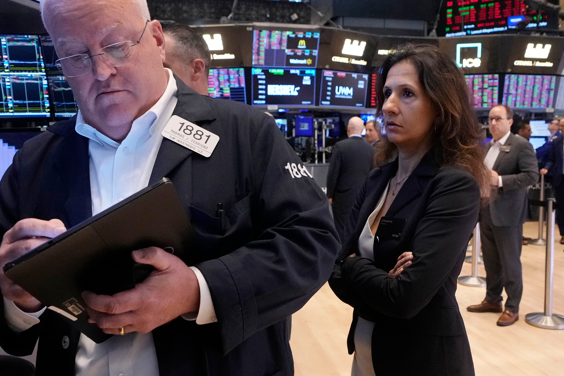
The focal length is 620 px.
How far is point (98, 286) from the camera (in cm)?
94.7
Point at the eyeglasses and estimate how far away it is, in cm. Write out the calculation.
Location: (105, 52)
Edge pixels: (60, 70), (140, 40)
Size in pixels = √((140 − 60)² + (70 − 40)²) = 85 px
True size ≈ 15.3 cm
Depth = focal length × true size / size in pixels = 620 × 15.3 / 85 = 111.6 cm
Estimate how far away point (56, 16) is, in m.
1.093
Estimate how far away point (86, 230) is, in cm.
86.8
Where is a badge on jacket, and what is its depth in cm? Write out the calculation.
Location: (190, 136)
Edge pixels: (166, 124), (215, 147)
Size in pixels = √((215 − 166)² + (147 − 124)²) = 54 px
True size ≈ 9.7 cm
Depth = focal length × true size / size in pixels = 620 × 9.7 / 54 = 111.4 cm
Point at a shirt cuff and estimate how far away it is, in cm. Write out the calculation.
Location: (203, 303)
Edge pixels: (198, 269), (203, 323)
Size in pixels = √((203 − 198)² + (323 − 269)²) = 54 px
True size ≈ 8.7 cm
Depth = focal length × true size / size in pixels = 620 × 8.7 / 54 = 99.9 cm
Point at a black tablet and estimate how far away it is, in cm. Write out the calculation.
Location: (104, 254)
Edge pixels: (32, 295), (181, 205)
Size in pixels = √((181 − 32)² + (295 − 205)²) = 174 px
True size ≈ 25.7 cm
Depth = focal length × true size / size in pixels = 620 × 25.7 / 174 = 91.6 cm
